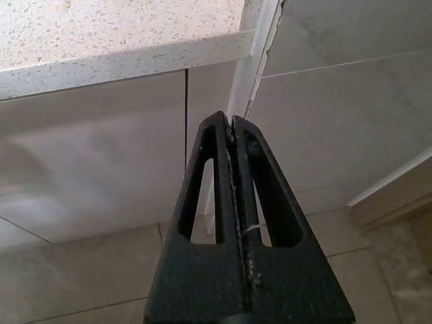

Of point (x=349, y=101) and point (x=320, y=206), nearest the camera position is point (x=349, y=101).
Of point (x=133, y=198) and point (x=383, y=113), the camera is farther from point (x=133, y=198).
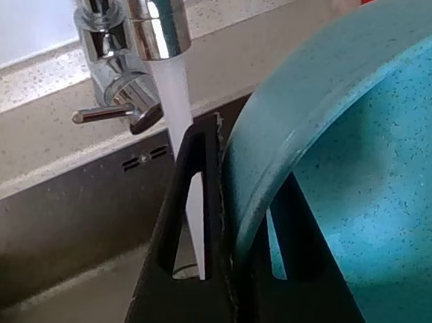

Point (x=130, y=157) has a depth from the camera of 48.7 cm.
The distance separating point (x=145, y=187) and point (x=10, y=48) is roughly 20.2 cm.
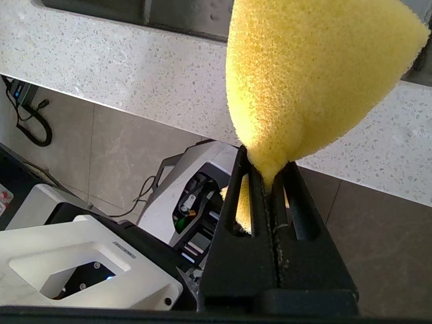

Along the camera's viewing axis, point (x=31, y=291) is 26.1 cm out.
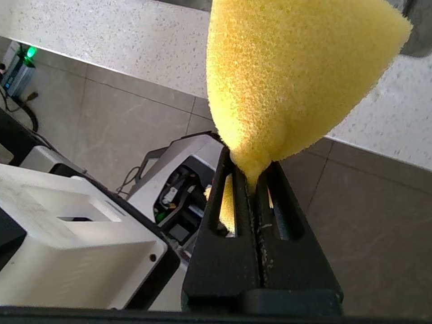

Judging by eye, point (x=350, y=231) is 117.0 cm from the camera.
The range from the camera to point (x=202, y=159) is 111.6 cm.
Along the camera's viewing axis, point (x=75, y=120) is 159.3 cm out.
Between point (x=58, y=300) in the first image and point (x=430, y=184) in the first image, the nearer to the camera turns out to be point (x=430, y=184) in the first image.
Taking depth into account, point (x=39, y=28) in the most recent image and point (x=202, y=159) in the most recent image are 73.2 cm apart.
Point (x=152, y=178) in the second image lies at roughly 53.0 cm from the camera.
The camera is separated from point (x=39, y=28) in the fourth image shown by 44.4 cm.
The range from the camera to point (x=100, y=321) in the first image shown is 106.2 cm.
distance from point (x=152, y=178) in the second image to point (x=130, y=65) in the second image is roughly 14.7 cm
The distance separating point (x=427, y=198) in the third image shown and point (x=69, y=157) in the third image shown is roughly 176.7 cm.
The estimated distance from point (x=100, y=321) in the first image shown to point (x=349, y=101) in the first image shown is 90.5 cm.
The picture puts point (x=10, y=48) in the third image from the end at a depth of 45.1 cm.
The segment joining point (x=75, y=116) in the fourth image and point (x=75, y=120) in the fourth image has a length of 2.5 cm.
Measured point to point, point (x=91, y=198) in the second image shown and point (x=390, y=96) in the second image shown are 39.9 cm apart.
